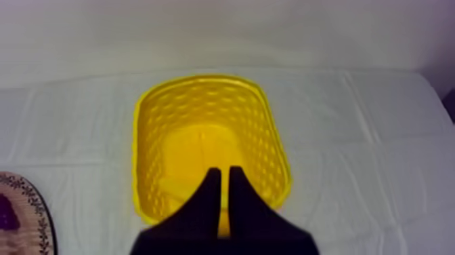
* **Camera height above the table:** 37.6 cm
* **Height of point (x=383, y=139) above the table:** 0.0 cm
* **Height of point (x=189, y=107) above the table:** 4.6 cm
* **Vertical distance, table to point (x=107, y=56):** 4.8 cm
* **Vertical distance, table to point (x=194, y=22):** 10.5 cm
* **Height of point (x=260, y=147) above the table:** 5.3 cm
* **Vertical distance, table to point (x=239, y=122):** 3.0 cm
